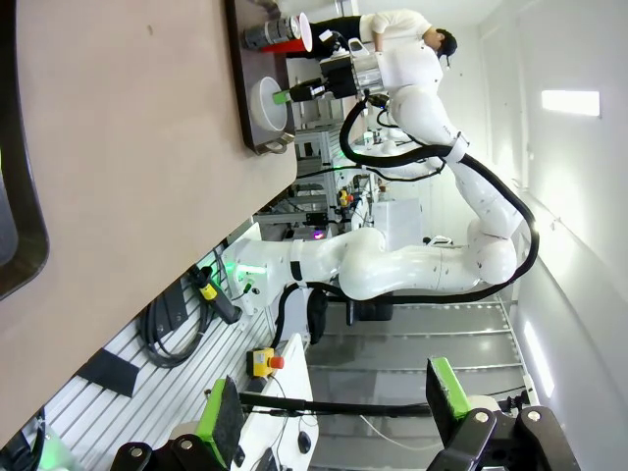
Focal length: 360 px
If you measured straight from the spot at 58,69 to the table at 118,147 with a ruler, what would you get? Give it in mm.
150mm.
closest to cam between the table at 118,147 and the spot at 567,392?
The table at 118,147.
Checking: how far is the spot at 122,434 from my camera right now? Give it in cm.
52.5cm.
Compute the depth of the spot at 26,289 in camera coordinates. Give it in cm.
27.3cm.
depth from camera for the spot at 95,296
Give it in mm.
386mm.
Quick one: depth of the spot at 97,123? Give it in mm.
380mm.
